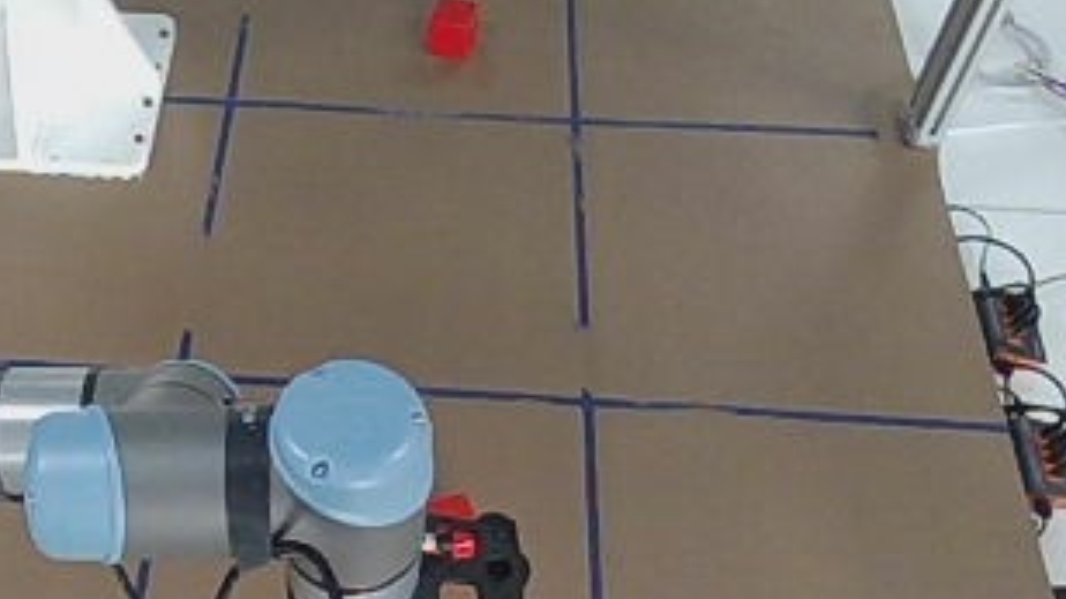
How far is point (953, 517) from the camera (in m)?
1.16
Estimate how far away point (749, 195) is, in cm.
140.2
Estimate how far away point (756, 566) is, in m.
1.14
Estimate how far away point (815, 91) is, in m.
1.50
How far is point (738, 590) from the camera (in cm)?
112.4
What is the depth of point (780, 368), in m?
1.26
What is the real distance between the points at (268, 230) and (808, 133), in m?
0.63
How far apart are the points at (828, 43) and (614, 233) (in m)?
0.44
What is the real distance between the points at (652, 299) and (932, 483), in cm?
32.0
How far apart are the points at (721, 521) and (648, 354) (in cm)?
19.4
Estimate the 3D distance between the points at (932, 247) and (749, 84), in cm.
30.0
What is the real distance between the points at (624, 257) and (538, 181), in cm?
13.6
